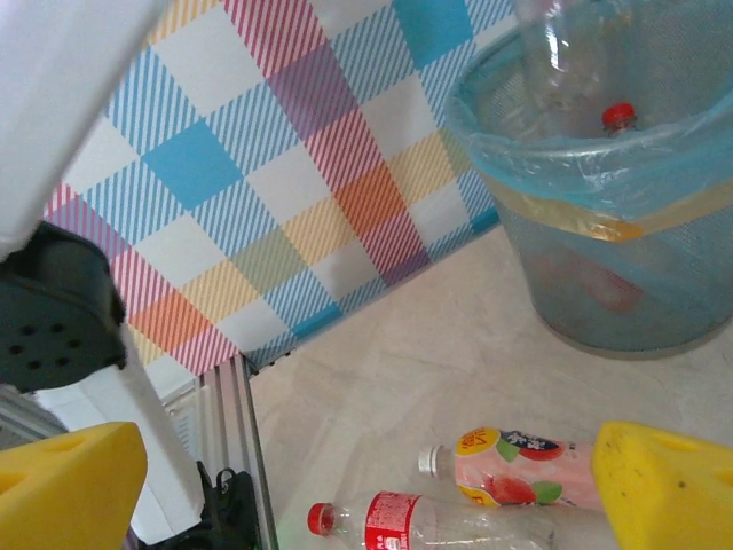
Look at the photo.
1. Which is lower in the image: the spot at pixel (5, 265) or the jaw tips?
The jaw tips.
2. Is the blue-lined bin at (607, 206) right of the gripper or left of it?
right
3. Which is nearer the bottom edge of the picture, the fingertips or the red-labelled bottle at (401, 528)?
The red-labelled bottle at (401, 528).
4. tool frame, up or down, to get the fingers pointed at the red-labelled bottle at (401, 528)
down
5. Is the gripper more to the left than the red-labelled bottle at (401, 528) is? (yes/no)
Yes.
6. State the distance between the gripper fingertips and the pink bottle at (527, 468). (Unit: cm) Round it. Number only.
34
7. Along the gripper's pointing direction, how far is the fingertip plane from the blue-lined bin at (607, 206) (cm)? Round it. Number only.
22
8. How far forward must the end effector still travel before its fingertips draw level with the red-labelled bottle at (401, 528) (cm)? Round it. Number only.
19
